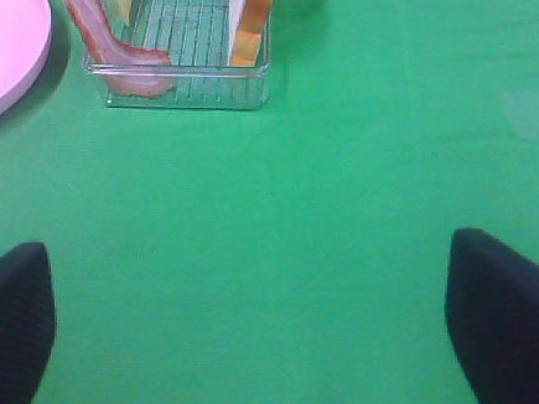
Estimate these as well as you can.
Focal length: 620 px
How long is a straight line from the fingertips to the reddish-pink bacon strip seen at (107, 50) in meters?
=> ~0.350 m
